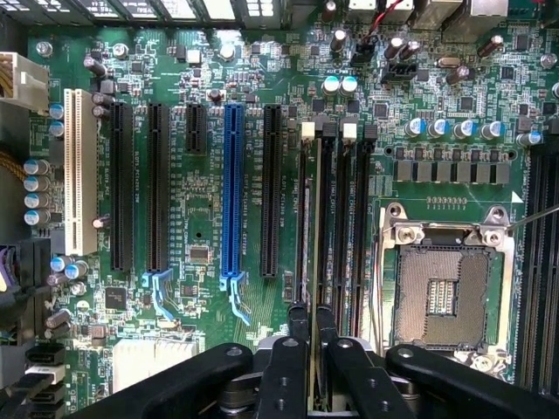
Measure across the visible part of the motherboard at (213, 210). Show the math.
Actual size ~ 26.9 cm
Endpoints: (30, 220), (527, 193)
Size in the image = sqrt((527 - 30)**2 + (220 - 193)**2) = 498 px
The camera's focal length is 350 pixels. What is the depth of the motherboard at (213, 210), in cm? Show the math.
Distance = focal length * actual size / size in the image = 350 * 26.9 / 498 = 18.9 cm
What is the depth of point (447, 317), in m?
0.188
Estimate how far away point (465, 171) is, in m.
0.179
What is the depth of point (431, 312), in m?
0.188
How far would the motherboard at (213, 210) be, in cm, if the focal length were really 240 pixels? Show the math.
Distance = focal length * actual size / size in the image = 240 * 26.9 / 498 = 13.0 cm
